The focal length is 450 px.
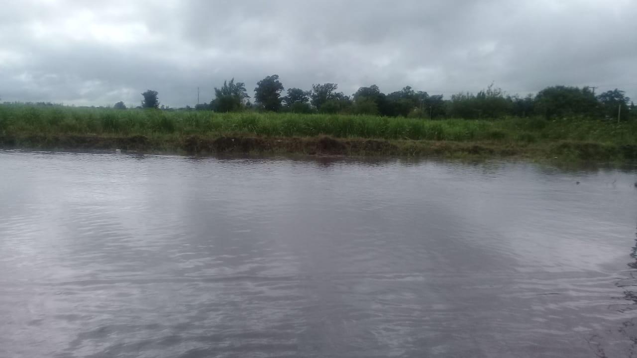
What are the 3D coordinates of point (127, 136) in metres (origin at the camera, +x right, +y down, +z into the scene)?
(-5.95, -1.33, 14.02)

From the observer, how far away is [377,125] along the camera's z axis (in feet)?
54.1

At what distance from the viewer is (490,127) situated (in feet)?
63.0

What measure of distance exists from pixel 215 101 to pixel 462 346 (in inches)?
994

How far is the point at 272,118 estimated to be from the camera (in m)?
16.6

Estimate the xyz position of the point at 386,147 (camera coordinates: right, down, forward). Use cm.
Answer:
(220, -102, 1445)

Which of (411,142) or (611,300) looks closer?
(611,300)

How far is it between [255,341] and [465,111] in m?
30.9

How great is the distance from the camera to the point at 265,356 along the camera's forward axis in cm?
284

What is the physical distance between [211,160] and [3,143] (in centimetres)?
713

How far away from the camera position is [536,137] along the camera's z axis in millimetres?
17469

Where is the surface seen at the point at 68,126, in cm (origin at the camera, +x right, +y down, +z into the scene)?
(-821, -172, 1476)

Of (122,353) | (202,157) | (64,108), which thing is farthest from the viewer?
(64,108)

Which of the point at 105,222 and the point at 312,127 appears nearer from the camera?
the point at 105,222

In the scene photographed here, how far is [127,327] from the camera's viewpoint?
3098mm

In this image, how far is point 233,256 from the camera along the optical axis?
4.40 m

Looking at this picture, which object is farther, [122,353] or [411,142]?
[411,142]

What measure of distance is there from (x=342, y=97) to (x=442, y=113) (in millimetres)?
7986

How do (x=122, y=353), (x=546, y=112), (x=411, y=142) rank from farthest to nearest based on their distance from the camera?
(x=546, y=112)
(x=411, y=142)
(x=122, y=353)

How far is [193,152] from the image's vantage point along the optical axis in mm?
13125

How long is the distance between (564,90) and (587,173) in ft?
88.8

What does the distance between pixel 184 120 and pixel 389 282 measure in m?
13.6

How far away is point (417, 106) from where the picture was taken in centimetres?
3728
